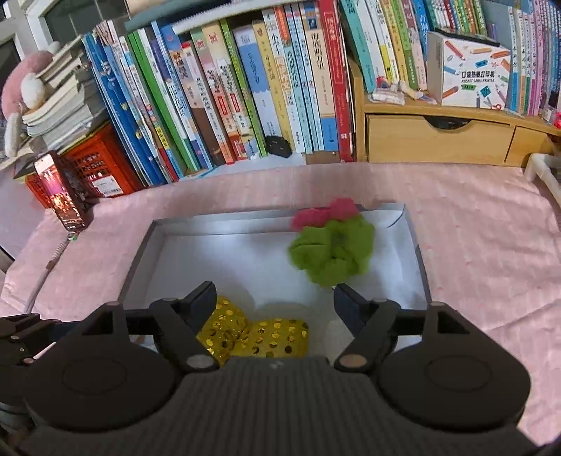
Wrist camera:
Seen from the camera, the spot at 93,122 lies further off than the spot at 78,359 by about 252 mm.
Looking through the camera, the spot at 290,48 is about 276 mm away.
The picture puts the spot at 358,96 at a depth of 282 mm.
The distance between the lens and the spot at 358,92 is 279 mm.
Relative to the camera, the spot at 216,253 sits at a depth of 285 mm.
